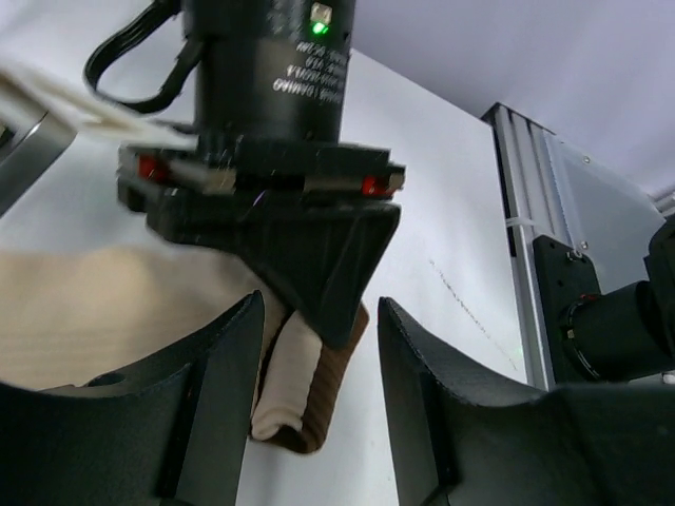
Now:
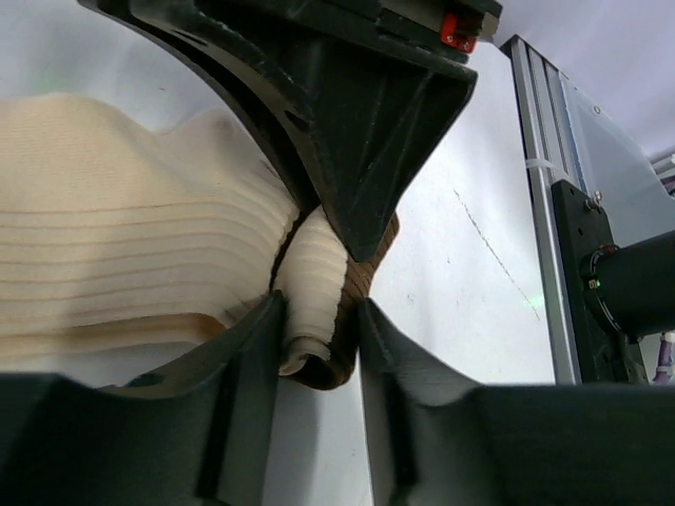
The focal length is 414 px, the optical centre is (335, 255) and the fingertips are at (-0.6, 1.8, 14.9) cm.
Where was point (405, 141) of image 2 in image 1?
[358, 256]
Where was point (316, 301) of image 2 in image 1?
[290, 381]
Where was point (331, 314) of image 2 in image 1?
[304, 393]
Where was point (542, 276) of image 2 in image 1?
[522, 330]
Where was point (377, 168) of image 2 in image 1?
[334, 280]
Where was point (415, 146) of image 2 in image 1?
[365, 257]
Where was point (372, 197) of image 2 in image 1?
[337, 299]
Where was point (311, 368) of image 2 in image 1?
[285, 435]
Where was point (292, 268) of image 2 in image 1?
[275, 357]
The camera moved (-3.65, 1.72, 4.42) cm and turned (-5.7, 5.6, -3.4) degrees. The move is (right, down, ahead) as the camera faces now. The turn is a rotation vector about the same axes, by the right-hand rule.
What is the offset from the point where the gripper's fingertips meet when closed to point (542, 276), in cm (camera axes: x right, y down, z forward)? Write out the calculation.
Match in image 1: (522, 330)
Lens distortion: small
With the camera's turn undone = (522, 330) rotated by (5.7, -5.6, 3.4) degrees = (470, 295)
Parallax in x = 470 - 542 = -72 px
Pixels from centre = 470 - 335 = 135 px
Depth = (focal length · move right - pixels from centre · move ahead) / parallax = (414 · (-3.65) - 135 · 4.42) / (-72) = (-1511.1 - 596.7) / (-72) = -2107.8 / (-72) = 29.3 cm
Right of the camera ≈ 14.8 cm
Down from the camera ≈ 1.5 cm
From the fingertips = (right, down, depth) - fingertips = (14.8, 1.5, 29.3) - (-0.6, 1.8, 14.9) = (15.4, -0.3, 14.4) cm
Between the fingers? no
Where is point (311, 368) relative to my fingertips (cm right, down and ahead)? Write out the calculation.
Match in image 1: (285, 435)
Lens distortion: small
With the camera's turn undone = (285, 435) rotated by (5.7, -5.6, 3.4) degrees = (237, 386)
Parallax in x = 237 - 311 = -74 px
Pixels from centre = 237 - 335 = -98 px
Depth = (focal length · move right - pixels from centre · move ahead) / parallax = (414 · (-3.65) - (-98) · 4.42) / (-74) = (-1511.1 - (-433.16)) / (-74) = -1077.94 / (-74) = 14.6 cm
Right of the camera = (x - centre x) · depth / focal length = (311 - 335) · 14.6 / 414 = -0.8 cm
Down from the camera = (y - centre y) · depth / focal length = (368 - 255) · 14.6 / 414 = 4.0 cm
From the fingertips = (right, down, depth) - fingertips = (-0.8, 4.0, 14.6) - (-0.6, 1.8, 14.9) = (-0.2, 2.2, -0.3) cm
Between the fingers? maybe
